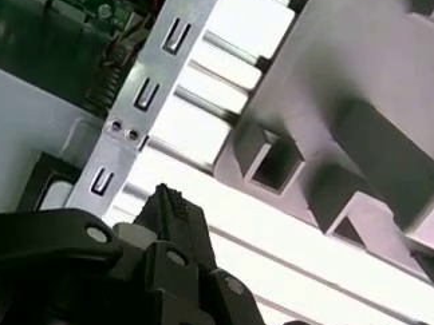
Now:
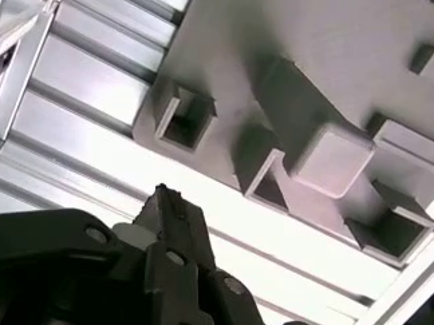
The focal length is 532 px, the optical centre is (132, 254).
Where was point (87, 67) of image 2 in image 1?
[173, 109]
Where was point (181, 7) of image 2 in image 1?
[269, 55]
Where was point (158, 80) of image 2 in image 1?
[242, 123]
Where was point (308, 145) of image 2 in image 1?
[426, 206]
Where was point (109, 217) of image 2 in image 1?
hidden
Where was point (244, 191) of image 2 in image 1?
[324, 230]
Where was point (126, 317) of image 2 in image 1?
on the gripper
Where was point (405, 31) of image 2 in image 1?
out of view
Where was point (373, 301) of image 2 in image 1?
out of view
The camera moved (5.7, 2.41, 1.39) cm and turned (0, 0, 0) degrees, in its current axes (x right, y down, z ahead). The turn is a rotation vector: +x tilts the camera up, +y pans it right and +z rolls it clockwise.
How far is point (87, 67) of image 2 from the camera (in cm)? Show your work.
In image 1: (173, 109)
Lens distortion: small
With the camera's turn undone = (173, 109) rotated by (0, 0, 0) degrees = (173, 109)
Shift in x = 173 − 87 = 86 px
Pixels from centre = 173 − 132 = 41 px
Depth = (focal length × move right − pixels from centre × move ahead) / shift = (532 × 5.7 − 41 × 1.39) / 86 = (3032.4 − 56.99) / 86 = 2975.41 / 86 = 34.6 cm
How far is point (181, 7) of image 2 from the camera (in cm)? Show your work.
In image 1: (269, 55)
Lens distortion: small
With the camera's turn undone = (269, 55) rotated by (0, 0, 0) degrees = (269, 55)
Shift in x = 269 − 181 = 88 px
Pixels from centre = 269 − 132 = 137 px
Depth = (focal length × move right − pixels from centre × move ahead) / shift = (532 × 5.7 − 137 × 1.39) / 88 = (3032.4 − 190.43) / 88 = 2841.97 / 88 = 32.3 cm
